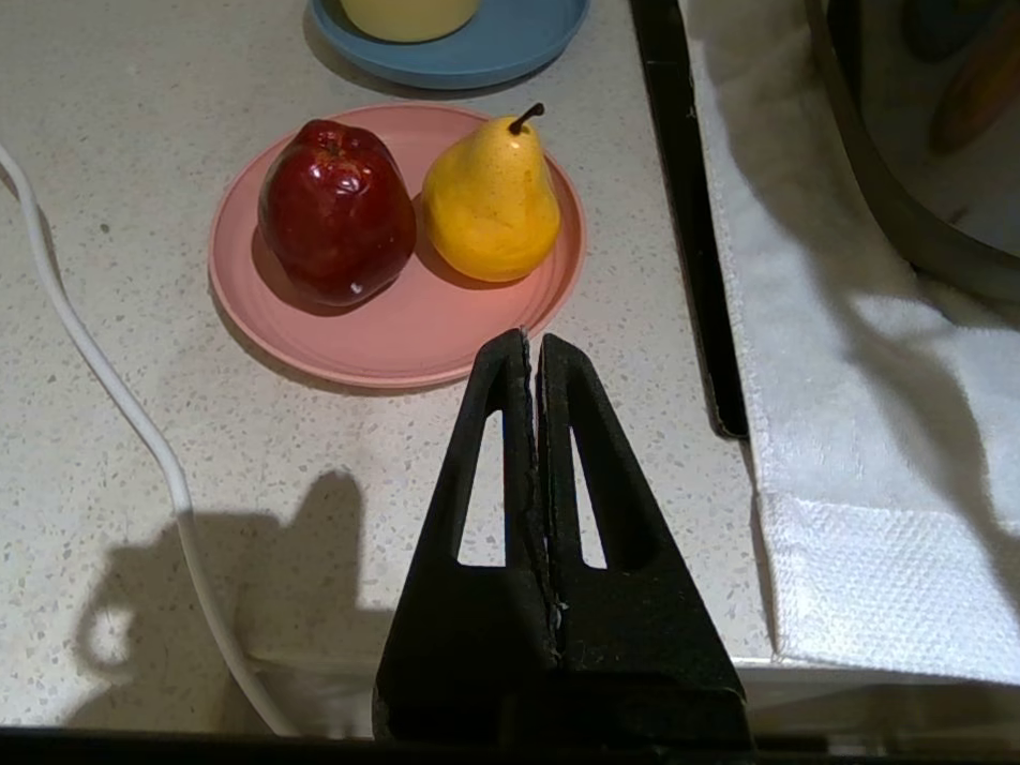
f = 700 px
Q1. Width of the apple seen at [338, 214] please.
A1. Measured across, the apple seen at [338, 214] comes to 68 mm.

